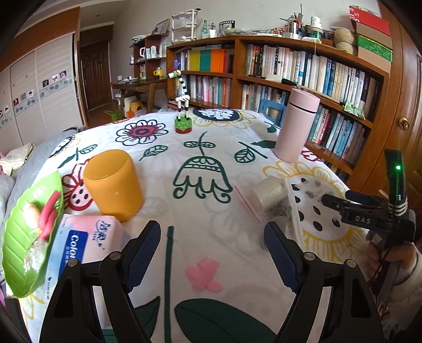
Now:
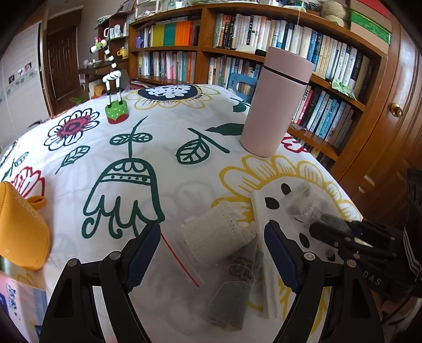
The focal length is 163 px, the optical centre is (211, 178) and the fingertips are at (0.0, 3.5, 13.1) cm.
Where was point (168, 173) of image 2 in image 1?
[231, 166]
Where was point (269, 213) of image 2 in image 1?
[293, 192]
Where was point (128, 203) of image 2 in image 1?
[207, 180]
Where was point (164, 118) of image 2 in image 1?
[220, 133]
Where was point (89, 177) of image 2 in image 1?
[174, 164]
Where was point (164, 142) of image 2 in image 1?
[224, 149]
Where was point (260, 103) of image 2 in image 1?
[286, 128]
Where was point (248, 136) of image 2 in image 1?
[279, 148]
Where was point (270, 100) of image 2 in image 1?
[293, 125]
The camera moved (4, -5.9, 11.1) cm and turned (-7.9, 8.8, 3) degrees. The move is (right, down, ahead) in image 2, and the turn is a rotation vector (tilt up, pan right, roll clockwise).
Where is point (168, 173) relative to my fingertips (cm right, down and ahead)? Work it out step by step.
In image 1: (231, 166)
Lens distortion: small
Corrected for the turn = (231, 166) rotated by (7.9, -8.8, -3) degrees = (205, 143)
Parallax in x = 205 - 168 = 37 px
Pixels from centre = 205 - 211 = -6 px
Depth = (focal length * move right - pixels from centre * move ahead) / parallax = (163 * 4 - (-6) * 11.1) / 37 = (652 - (-66.6)) / 37 = 718.6 / 37 = 19.4 cm
Right of the camera = (x - centre x) * depth / focal length = (168 - 211) * 19.4 / 163 = -5.1 cm
Down from the camera = (y - centre y) * depth / focal length = (173 - 178) * 19.4 / 163 = -0.6 cm
Offset = (right, down, depth) - fingertips = (-5.1, -0.6, 19.4) - (0.0, 3.5, 13.1) = (-5.1, -4.1, 6.3) cm
Would the fingertips close on that exact spot? no
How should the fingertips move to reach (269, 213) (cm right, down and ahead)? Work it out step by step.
In image 1: (293, 192)
Lens distortion: small
Corrected for the turn = (293, 192) rotated by (7.9, -8.8, -3) degrees = (264, 166)
Parallax in y = 166 - 213 = -47 px
Pixels from centre = 166 - 178 = -12 px
Depth = (focal length * move down - pixels from centre * move ahead) / parallax = (163 * (-5.9) - (-12) * 11.1) / (-47) = (-961.7 - (-133.2)) / (-47) = -828.5 / (-47) = 17.6 cm
Right of the camera ≈ 6.7 cm
Down from the camera ≈ 4.0 cm
Offset = (right, down, depth) - fingertips = (6.7, 4.0, 17.6) - (0.0, 3.5, 13.1) = (6.7, 0.5, 4.5) cm
Would the fingertips close on that exact spot? no
